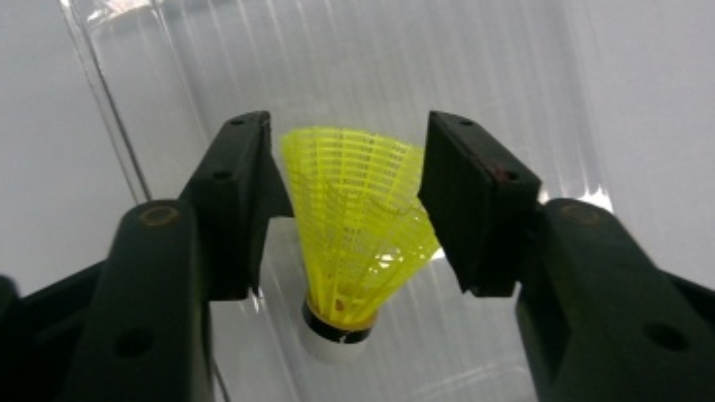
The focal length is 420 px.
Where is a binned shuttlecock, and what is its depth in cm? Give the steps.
Position in the image: (352, 167)
Edges: (353, 130), (373, 323)
Size in the image = sqrt((373 - 353)**2 + (323 - 130)**2) = 194 px
Physical size ~ 6.9 cm
Depth = focal length * physical size / size in the image = 420 * 6.9 / 194 = 14.9 cm
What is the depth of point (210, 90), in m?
0.158
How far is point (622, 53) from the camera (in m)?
0.171
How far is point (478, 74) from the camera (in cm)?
16.6
